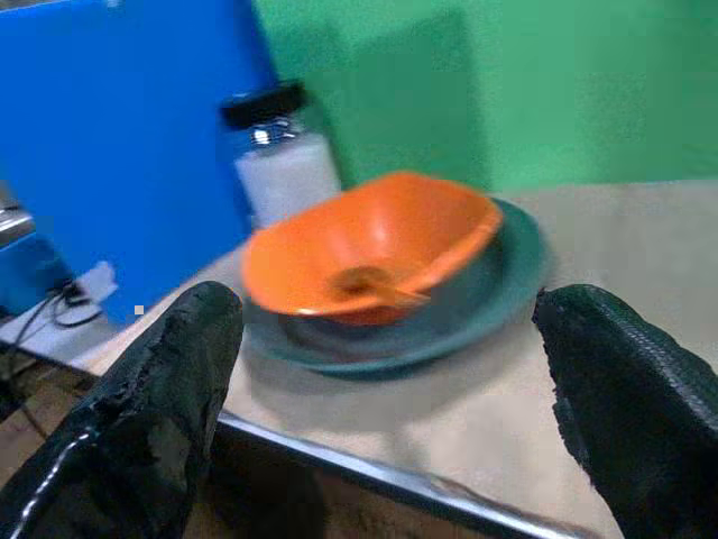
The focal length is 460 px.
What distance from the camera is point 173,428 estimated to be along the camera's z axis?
68mm

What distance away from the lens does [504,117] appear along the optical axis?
1.359 feet

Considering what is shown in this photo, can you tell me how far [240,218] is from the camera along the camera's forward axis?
0.54 m

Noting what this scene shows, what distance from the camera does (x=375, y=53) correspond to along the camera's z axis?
1.449ft

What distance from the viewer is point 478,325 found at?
27.5 cm

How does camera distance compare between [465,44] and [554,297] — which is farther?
[465,44]

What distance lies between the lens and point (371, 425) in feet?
0.79

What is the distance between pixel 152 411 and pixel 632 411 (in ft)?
0.23

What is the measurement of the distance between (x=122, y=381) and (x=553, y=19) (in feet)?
1.33

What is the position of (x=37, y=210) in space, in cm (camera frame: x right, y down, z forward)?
(-28.4, -4.7, 40.0)

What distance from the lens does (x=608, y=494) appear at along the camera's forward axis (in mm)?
77

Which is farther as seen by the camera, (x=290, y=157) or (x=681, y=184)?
(x=290, y=157)

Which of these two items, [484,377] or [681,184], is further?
[681,184]

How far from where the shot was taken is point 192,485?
7.2cm

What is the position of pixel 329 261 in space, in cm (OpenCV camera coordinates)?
(-2.5, -0.3, 37.2)

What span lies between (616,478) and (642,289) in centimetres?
23.9

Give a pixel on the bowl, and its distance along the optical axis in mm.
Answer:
[366,247], 371 mm

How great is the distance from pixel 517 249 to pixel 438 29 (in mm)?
214
